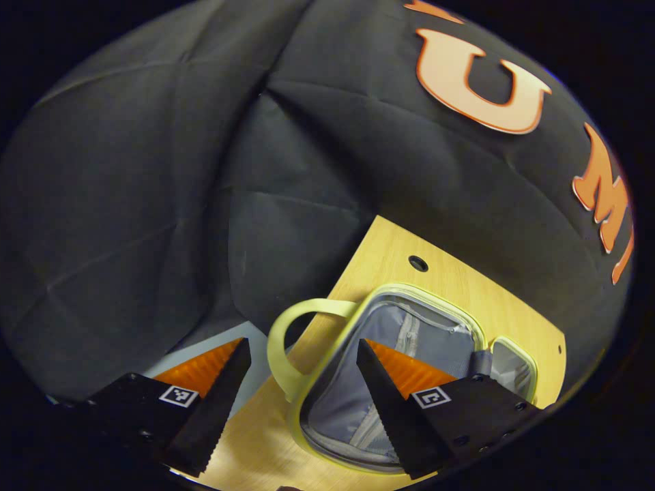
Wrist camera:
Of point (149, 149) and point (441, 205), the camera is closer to point (149, 149).
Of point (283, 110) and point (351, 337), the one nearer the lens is point (351, 337).
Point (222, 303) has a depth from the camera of 81 cm.
